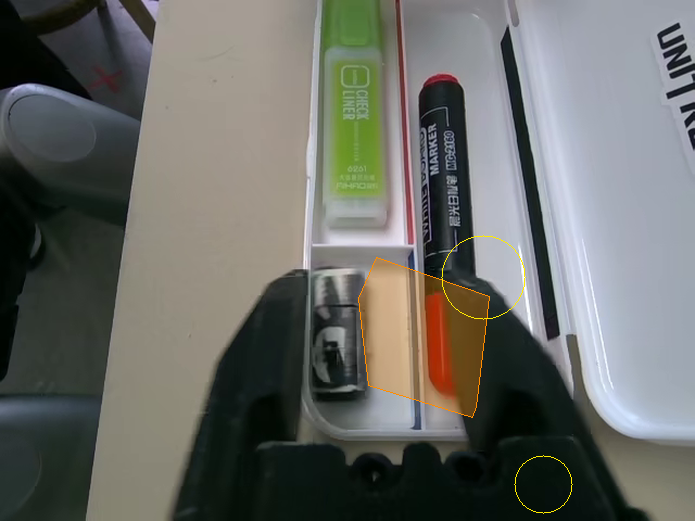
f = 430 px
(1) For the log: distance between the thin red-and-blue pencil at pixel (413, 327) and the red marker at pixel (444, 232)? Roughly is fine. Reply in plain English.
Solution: The distance from the thin red-and-blue pencil at pixel (413, 327) to the red marker at pixel (444, 232) is 3 centimetres.
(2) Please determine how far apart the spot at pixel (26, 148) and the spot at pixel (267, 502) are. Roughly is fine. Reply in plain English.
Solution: Straight-line distance, the spot at pixel (26, 148) to the spot at pixel (267, 502): 35 centimetres.
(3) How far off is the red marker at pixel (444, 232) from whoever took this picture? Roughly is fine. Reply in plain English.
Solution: The picture puts the red marker at pixel (444, 232) at a depth of 15 centimetres.
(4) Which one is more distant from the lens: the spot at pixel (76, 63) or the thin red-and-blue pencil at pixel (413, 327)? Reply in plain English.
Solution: Of the spot at pixel (76, 63) and the thin red-and-blue pencil at pixel (413, 327), the more distant from the viewpoint is the spot at pixel (76, 63).
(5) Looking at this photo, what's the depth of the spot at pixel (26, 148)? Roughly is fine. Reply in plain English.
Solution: From the viewpoint of this photo, the spot at pixel (26, 148) is 30 centimetres away.
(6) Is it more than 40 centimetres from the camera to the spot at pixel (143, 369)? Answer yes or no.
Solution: No.
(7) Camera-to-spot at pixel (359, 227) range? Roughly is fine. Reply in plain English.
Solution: The distance between the camera and the spot at pixel (359, 227) comes out to 16 centimetres.
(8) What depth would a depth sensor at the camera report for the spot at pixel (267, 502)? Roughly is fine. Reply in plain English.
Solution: The distance between the lens and the spot at pixel (267, 502) is 6 centimetres.
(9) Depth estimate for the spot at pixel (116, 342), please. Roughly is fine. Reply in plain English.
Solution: The distance between the camera and the spot at pixel (116, 342) comes out to 15 centimetres.
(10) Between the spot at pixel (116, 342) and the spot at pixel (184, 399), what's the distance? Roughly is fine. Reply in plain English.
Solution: The distance from the spot at pixel (116, 342) to the spot at pixel (184, 399) is 3 centimetres.
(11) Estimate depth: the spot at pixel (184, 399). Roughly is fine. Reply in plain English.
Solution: In this image, the depth of the spot at pixel (184, 399) is roughly 14 centimetres.
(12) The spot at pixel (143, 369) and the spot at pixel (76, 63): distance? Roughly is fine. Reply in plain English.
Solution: The vector from the spot at pixel (143, 369) to the spot at pixel (76, 63) has a length of 125 centimetres.
